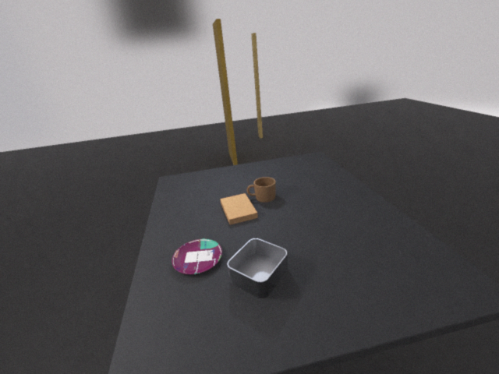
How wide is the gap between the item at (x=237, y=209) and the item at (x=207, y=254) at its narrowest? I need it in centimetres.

around 11.2 cm

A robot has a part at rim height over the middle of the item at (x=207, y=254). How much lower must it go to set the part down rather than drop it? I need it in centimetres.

around 1.1 cm

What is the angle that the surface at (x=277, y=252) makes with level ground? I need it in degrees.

around 90°

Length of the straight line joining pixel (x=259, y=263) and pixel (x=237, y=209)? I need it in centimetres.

around 27.9 cm

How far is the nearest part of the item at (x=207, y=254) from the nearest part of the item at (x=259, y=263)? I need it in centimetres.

around 5.9 cm

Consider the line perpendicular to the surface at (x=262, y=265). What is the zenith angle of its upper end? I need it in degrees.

around 0°

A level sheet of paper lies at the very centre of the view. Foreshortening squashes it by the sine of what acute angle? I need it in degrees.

around 28°

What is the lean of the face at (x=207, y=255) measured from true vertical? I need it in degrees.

around 90°

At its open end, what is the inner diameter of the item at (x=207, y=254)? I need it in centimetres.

around 14.9 cm

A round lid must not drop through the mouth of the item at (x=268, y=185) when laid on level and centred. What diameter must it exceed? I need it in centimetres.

around 8.2 cm

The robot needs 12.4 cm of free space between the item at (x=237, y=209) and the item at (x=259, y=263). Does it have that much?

yep

